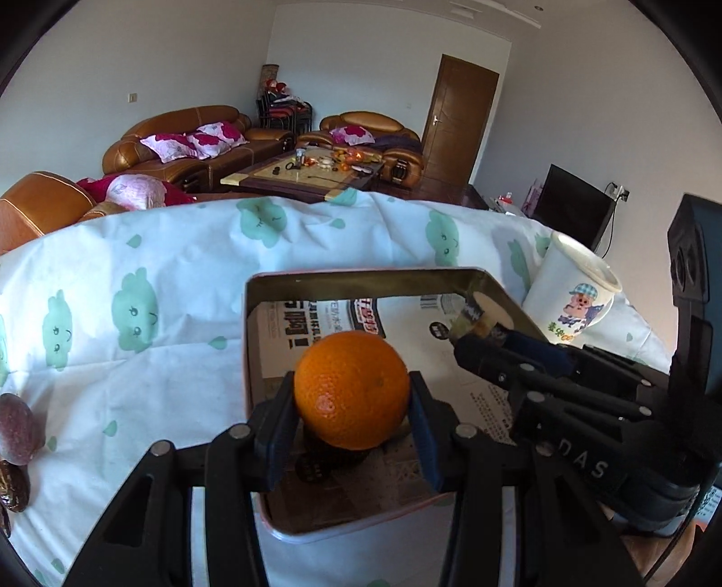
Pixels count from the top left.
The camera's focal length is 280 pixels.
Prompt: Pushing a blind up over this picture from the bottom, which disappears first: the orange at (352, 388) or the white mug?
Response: the orange

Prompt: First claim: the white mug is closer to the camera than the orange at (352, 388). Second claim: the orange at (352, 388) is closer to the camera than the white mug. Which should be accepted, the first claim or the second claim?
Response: the second claim

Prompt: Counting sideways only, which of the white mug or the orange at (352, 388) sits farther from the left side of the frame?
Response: the white mug

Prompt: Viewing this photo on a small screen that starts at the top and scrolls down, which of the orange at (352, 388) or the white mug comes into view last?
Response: the orange

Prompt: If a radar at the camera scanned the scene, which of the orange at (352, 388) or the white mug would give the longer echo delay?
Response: the white mug

